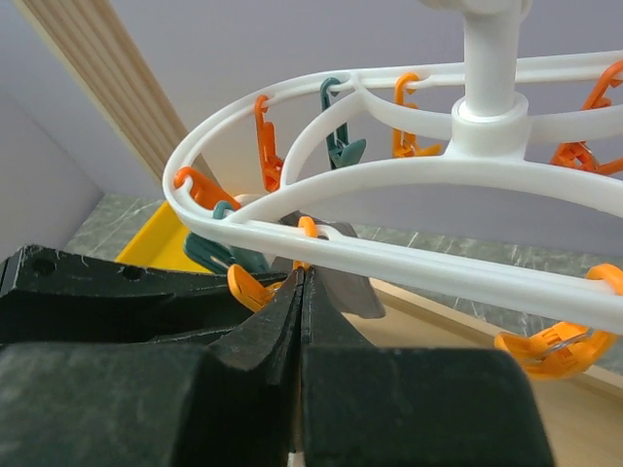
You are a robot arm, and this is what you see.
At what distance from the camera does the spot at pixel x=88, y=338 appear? 16.0 centimeters
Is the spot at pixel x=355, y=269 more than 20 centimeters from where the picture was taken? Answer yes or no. no
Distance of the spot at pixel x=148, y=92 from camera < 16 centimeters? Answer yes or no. no
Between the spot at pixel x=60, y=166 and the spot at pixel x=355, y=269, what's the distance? 98.2 centimeters
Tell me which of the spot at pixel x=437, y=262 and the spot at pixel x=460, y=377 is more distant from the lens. the spot at pixel x=437, y=262
